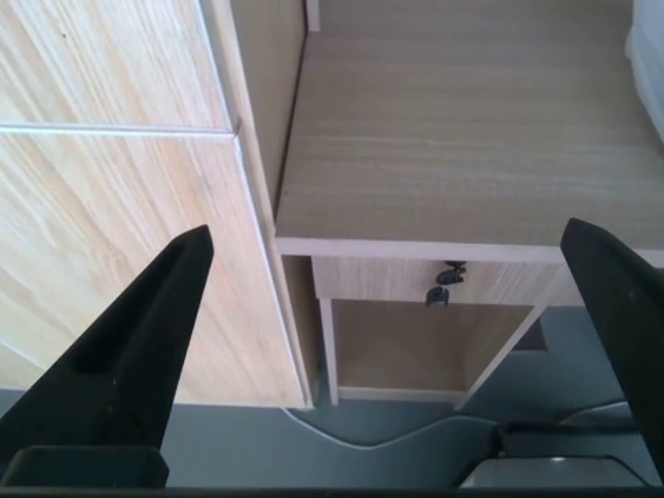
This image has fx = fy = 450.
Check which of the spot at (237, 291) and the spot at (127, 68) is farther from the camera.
The spot at (237, 291).
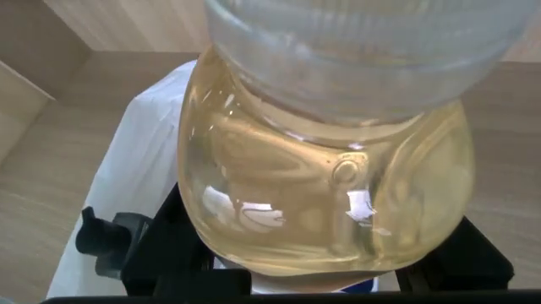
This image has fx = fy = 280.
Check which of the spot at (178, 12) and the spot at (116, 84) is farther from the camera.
The spot at (116, 84).
